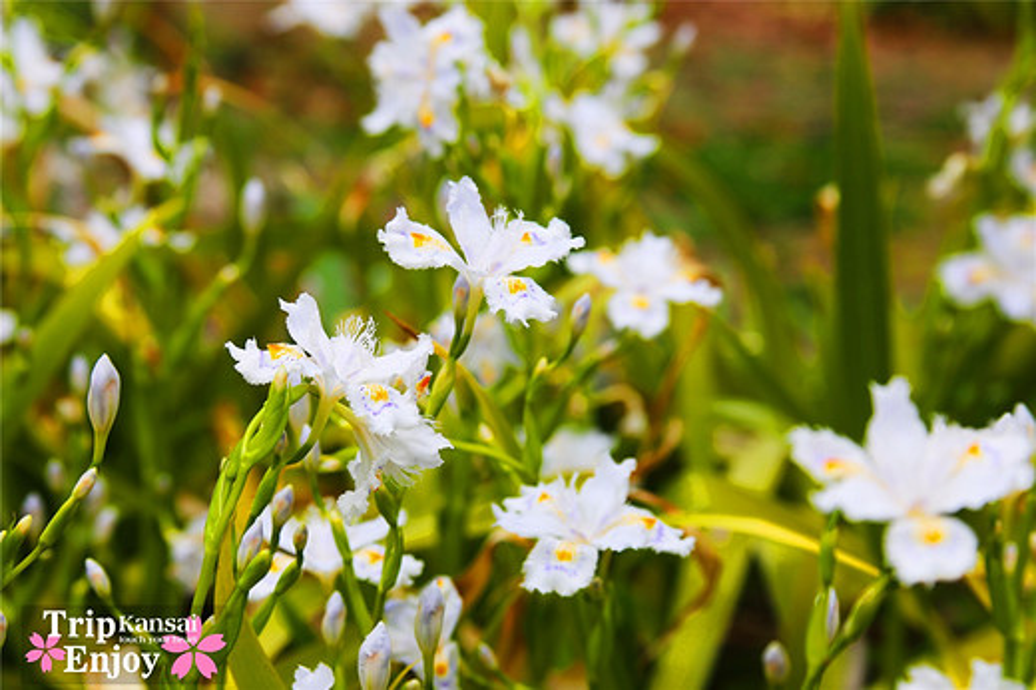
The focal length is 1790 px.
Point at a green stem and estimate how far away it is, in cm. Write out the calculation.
Pixel: (216, 543)
Edges: (194, 615), (242, 471)
Size in the image = sqrt((242 - 194)**2 + (615 - 471)**2) = 152 px
Real size ~ 3.4 cm
Depth = focal length * real size / size in the image = 1790 * 3.4 / 152 = 40.0 cm
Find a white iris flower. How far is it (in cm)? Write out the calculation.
Pixel: (917, 479)
Edges: (793, 459), (1031, 485)
Size in the image = sqrt((1031 - 793)**2 + (485 - 459)**2) = 239 px
Real size ~ 5.7 cm
Depth = focal length * real size / size in the image = 1790 * 5.7 / 239 = 42.7 cm
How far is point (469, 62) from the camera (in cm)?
61.8
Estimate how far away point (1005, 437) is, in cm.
42.7
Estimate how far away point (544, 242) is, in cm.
43.5
